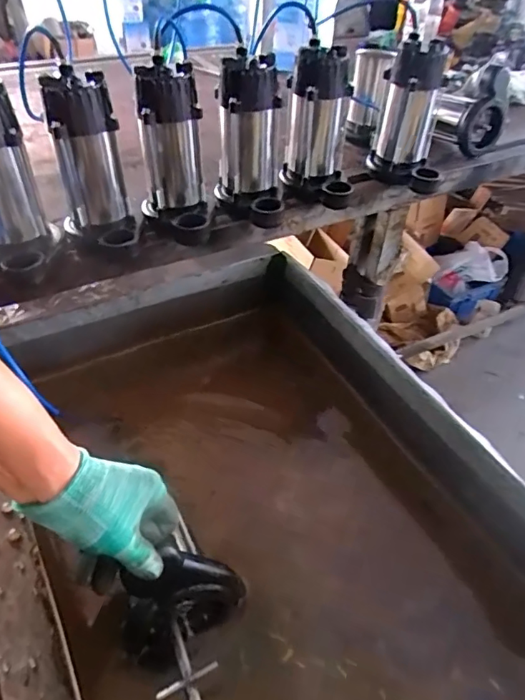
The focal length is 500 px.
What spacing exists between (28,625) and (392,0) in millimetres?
1920

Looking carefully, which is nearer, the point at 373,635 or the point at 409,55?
the point at 373,635

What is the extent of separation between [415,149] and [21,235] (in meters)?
0.694

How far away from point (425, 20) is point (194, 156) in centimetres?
121.8

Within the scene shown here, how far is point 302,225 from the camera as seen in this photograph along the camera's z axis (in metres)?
0.940

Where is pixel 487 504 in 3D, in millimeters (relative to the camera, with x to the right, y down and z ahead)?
(237, 163, 527)

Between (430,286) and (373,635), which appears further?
(430,286)

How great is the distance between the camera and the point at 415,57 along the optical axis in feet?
2.743

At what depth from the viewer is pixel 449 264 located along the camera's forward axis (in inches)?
69.52

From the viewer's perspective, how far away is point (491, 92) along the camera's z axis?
995 mm

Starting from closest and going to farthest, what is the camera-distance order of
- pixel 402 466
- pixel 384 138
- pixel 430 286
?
pixel 402 466, pixel 384 138, pixel 430 286

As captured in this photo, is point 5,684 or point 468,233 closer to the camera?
point 5,684

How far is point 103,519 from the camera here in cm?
38.7

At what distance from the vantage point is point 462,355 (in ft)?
5.532

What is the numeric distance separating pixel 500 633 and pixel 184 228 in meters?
0.679

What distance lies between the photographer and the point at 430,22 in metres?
1.571

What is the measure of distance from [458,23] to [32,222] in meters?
1.606

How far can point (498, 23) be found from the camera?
63.48 inches

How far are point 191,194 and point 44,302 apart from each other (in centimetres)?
31.0

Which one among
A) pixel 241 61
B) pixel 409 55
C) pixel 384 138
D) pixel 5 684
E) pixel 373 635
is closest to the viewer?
pixel 5 684

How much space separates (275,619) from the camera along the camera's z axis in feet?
1.823

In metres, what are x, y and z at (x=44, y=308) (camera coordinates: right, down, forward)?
(-0.294, -0.056, 0.677)

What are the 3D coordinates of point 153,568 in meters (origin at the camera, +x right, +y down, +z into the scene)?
(-0.093, 0.186, 0.428)
